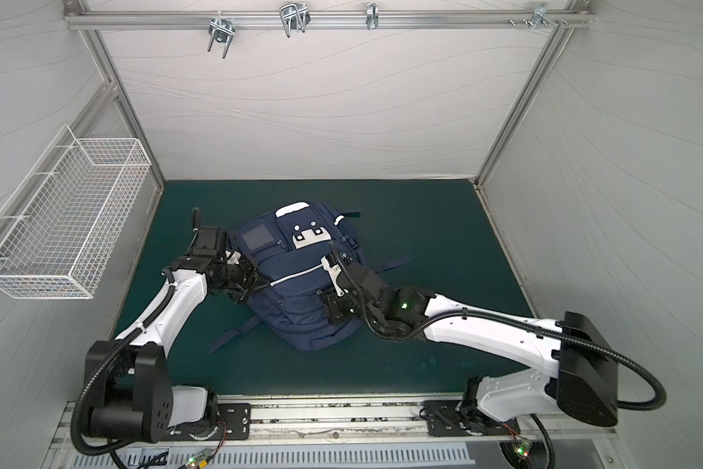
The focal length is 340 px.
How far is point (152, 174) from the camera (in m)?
1.205
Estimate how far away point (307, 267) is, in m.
0.853
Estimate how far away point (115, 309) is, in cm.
97.9
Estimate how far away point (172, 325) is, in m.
0.500
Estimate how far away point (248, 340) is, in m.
0.872
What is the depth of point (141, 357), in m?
0.419
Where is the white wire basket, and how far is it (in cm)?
(86, 188), 77.6 cm
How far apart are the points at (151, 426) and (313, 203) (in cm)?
77.2
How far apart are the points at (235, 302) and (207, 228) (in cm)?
18.6
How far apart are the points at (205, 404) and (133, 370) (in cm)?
23.7
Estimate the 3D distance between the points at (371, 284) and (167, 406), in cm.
36.6
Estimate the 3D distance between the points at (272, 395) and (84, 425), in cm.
45.5
